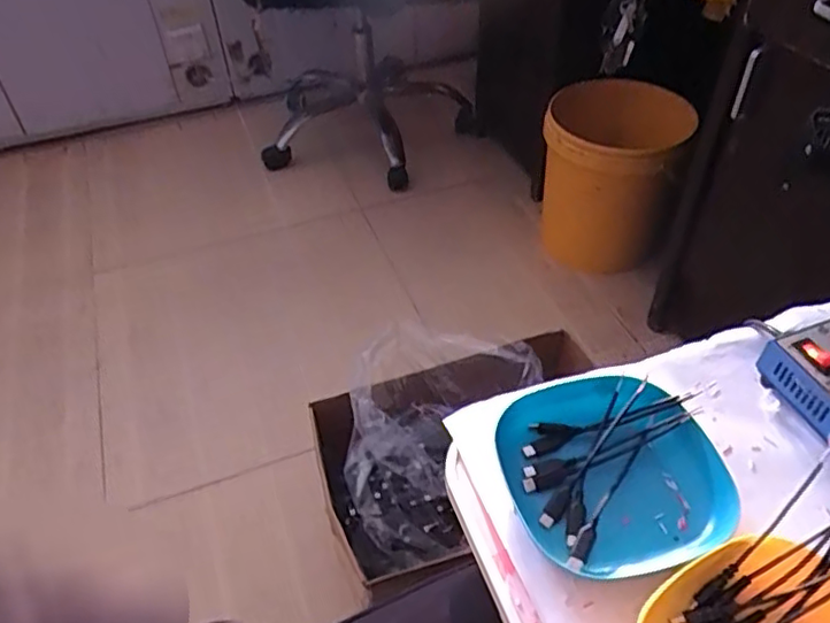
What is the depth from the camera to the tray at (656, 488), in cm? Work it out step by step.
Opposite edges: (502, 476), (732, 476)
Actual size parallel to the image plane ≈ 15.5 cm
Apparent size = 732 - 502 = 230 px
Focal length ≈ 670 px
Distance from the camera = focal length * actual size / apparent size = 670 * 15.5 / 230 = 45.2 cm
